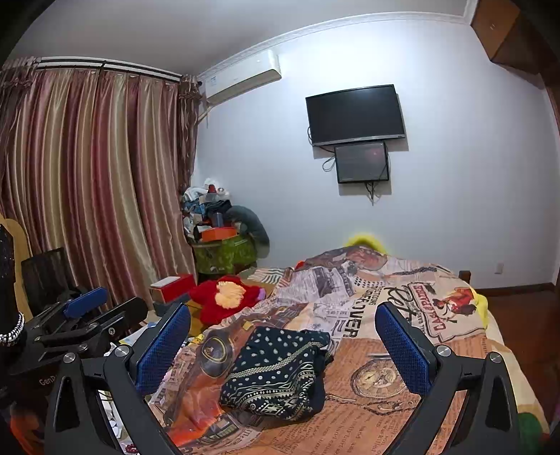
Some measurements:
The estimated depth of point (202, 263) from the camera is 1.87 m.
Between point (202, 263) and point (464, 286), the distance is 1.89 m.
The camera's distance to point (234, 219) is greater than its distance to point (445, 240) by 0.51 m.
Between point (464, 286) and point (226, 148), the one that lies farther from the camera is point (226, 148).
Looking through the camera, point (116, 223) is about 1.35 m away.
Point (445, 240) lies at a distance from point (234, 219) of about 1.74 m.
